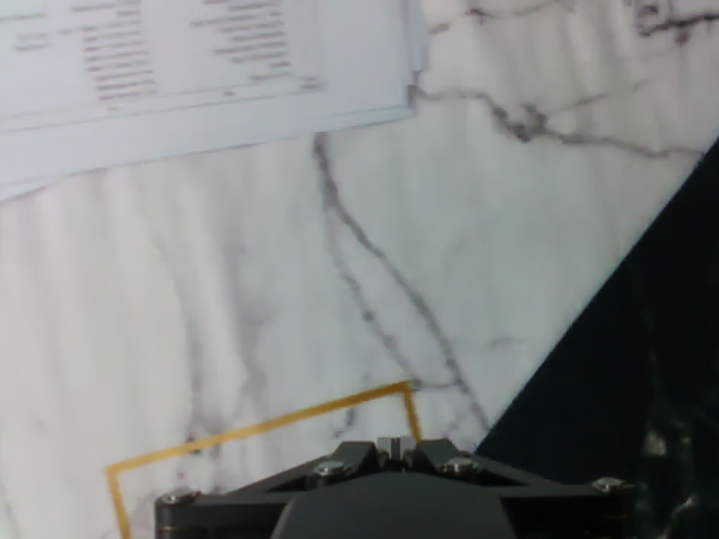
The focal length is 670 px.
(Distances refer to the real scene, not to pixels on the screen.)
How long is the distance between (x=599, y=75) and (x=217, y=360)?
0.253 metres

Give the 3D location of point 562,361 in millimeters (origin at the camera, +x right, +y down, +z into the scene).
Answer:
(109, 50, 358)

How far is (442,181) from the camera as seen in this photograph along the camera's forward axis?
1.170 feet

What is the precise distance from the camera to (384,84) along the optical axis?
355 mm

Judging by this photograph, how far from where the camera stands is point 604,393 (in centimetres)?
35.7

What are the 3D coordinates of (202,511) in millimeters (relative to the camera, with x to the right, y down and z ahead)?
(-26, 40, 115)

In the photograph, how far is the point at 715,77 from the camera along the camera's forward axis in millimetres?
341

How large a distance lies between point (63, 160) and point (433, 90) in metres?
0.198

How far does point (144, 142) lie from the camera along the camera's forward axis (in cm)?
36.5

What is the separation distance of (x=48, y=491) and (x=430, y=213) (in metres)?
0.256

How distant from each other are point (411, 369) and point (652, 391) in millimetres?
130

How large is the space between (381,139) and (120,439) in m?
0.214

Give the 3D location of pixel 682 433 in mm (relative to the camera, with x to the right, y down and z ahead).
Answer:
(174, 88, 355)

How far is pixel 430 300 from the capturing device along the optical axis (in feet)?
1.187

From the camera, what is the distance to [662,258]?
1.147 feet

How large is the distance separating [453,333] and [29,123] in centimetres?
24.8

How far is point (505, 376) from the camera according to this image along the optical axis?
362 millimetres

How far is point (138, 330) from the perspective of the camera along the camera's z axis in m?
0.374
